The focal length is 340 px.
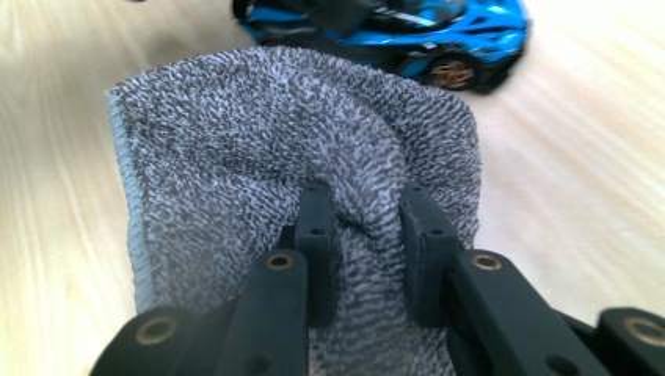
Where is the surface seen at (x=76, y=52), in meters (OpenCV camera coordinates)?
(-0.181, -0.096, 0.239)

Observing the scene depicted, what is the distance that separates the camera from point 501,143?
6.17 inches

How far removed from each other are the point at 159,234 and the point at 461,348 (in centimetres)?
6.8

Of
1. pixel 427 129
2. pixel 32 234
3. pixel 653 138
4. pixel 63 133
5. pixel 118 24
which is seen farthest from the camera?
pixel 118 24

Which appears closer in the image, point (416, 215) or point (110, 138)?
point (416, 215)

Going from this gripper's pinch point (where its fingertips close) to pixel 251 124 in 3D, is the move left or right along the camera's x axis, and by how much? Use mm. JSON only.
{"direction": "left", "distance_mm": 29}

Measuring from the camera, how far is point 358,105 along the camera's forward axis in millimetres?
86

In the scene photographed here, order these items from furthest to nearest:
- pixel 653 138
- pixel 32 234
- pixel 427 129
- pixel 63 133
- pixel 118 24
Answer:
pixel 118 24, pixel 63 133, pixel 32 234, pixel 653 138, pixel 427 129

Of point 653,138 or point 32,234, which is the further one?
point 32,234

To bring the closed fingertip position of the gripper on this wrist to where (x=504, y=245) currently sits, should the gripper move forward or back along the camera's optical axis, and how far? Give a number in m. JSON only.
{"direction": "forward", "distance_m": 0.025}

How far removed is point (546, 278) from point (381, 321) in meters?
0.092

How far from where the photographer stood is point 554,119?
157 mm

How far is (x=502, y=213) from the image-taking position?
0.469ft

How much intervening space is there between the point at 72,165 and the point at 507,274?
22.6 cm

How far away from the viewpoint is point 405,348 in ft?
0.244

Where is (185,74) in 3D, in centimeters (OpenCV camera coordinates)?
(-3.9, -3.0, 9.0)

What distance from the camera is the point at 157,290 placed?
0.250ft

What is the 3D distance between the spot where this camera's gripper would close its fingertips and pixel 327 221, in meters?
0.045

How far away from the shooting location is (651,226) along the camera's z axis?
0.432 feet

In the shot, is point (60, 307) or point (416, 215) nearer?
point (416, 215)

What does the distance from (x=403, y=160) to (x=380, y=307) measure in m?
0.039

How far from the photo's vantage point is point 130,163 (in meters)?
0.085

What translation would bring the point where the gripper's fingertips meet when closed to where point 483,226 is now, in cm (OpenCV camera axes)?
(5.5, 1.0, 3.0)

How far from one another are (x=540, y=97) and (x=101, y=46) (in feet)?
0.913

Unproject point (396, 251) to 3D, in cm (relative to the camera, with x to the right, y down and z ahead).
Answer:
(1.4, 1.4, 7.5)

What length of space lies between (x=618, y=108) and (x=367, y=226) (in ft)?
0.499

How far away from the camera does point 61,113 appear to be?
8.44 inches
